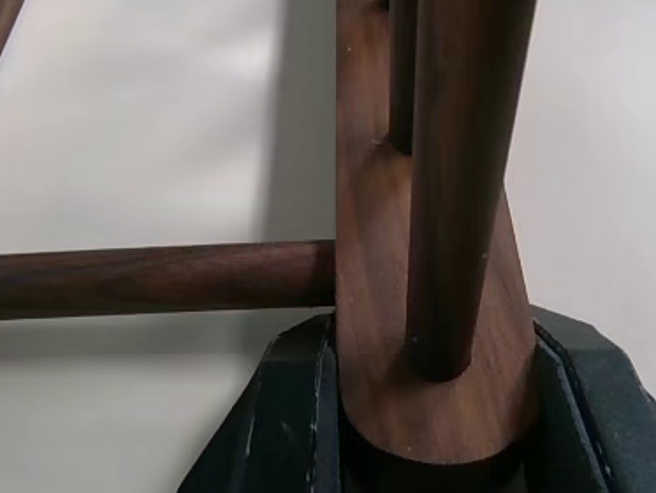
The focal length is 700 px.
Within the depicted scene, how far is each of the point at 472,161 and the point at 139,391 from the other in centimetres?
6.4

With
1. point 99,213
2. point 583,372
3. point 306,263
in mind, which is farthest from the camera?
point 99,213

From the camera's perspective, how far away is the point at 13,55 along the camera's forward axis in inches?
6.11

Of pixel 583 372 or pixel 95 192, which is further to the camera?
pixel 95 192

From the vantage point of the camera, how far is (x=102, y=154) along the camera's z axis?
135mm

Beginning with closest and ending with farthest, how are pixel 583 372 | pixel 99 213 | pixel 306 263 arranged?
pixel 583 372 → pixel 306 263 → pixel 99 213

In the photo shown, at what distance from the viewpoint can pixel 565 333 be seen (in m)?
0.081

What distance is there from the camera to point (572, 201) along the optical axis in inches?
4.57

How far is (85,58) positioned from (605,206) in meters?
0.111

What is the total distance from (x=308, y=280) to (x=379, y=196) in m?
0.016

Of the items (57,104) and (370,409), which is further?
(57,104)

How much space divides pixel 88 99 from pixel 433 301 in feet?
0.333

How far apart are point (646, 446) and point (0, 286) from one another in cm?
8.2

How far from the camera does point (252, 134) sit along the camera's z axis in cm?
13.6

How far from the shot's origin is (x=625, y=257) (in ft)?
0.355

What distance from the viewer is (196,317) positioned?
0.107m

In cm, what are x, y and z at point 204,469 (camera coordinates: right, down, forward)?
(-1.2, 2.1, 6.6)

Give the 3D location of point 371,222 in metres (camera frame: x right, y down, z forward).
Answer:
(0.006, -0.003, 0.096)

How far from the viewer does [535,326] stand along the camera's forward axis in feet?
0.283

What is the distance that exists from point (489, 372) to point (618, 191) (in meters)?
0.054

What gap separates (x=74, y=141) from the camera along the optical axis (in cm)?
13.8

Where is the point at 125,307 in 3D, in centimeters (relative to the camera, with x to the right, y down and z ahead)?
(-2.8, 0.8, 9.7)

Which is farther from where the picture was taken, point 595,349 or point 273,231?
point 273,231
